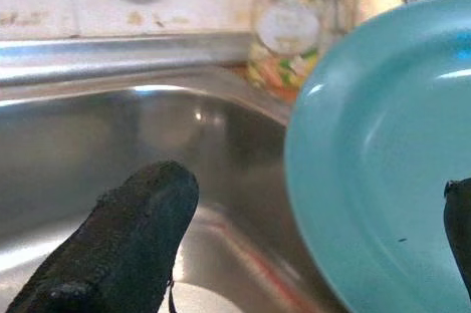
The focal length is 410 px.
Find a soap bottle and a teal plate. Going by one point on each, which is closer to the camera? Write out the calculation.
Soap bottle: at (285, 51), depth ~ 42.1 cm
Teal plate: at (455, 86), depth ~ 21.0 cm
Depths: 21.0 < 42.1
Closer to the camera: teal plate
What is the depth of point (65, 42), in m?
0.39
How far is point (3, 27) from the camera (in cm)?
36.4
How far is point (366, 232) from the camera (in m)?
0.17
